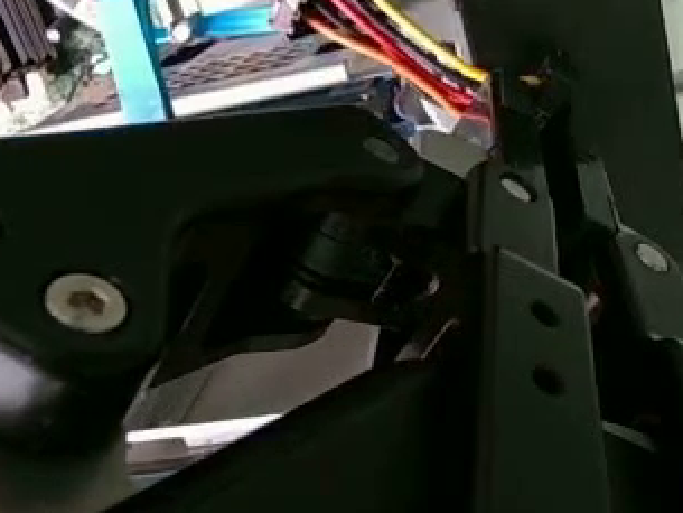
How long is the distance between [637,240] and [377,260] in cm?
4.1

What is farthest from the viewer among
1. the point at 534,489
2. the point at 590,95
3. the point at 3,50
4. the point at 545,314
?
the point at 3,50

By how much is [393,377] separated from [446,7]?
9.7 centimetres

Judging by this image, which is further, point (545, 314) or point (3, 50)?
point (3, 50)

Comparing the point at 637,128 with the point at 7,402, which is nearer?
the point at 7,402

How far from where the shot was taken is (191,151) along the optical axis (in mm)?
97

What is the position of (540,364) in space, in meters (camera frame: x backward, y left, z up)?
(-0.085, -0.019, -0.010)

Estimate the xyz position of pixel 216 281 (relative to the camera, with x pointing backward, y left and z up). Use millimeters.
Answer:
(-101, 14, -3)

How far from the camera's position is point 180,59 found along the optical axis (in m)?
0.27

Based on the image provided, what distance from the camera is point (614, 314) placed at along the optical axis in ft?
0.37

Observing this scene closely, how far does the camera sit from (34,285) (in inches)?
2.90

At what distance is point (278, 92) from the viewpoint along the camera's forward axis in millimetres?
203

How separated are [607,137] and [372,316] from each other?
0.242 ft

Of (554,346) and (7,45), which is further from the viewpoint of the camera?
(7,45)

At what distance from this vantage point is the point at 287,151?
0.10 meters

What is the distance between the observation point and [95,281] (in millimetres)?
77

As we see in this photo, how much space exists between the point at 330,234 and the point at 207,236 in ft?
0.06

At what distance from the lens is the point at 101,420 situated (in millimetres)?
74

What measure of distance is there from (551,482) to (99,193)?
48 millimetres

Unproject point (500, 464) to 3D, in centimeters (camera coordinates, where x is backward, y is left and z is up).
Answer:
(-7.2, -1.3, -1.7)

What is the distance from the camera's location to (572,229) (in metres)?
0.14

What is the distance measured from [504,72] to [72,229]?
9.1cm

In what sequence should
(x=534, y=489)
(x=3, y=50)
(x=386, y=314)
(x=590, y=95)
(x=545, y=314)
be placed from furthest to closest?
(x=3, y=50) > (x=590, y=95) > (x=386, y=314) > (x=545, y=314) > (x=534, y=489)
